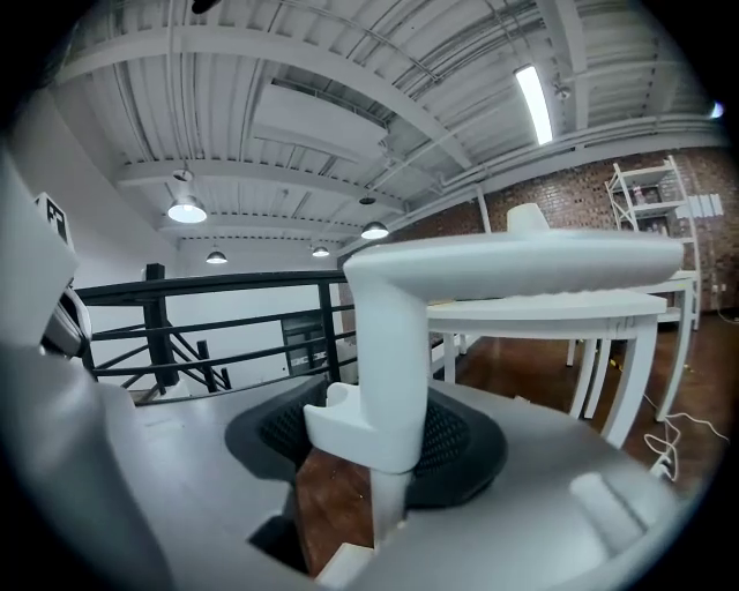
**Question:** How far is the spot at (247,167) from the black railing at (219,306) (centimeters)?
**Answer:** Approximately 428 centimeters.

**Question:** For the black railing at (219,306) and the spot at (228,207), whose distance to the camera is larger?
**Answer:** Probably the black railing at (219,306).

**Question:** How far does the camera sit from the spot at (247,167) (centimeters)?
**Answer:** I'd estimate 205 centimeters.

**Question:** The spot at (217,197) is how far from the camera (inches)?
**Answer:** Roughly 106 inches from the viewpoint.

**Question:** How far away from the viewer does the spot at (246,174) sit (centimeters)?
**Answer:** The camera is 205 centimeters from the spot at (246,174).

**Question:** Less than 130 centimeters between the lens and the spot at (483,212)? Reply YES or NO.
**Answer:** NO

